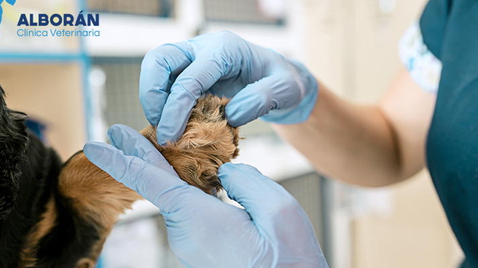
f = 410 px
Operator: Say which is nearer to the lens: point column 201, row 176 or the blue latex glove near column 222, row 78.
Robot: point column 201, row 176
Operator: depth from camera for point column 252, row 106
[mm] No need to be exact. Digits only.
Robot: 317
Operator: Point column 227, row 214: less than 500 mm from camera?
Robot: yep
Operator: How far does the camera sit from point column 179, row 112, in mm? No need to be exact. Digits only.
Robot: 292
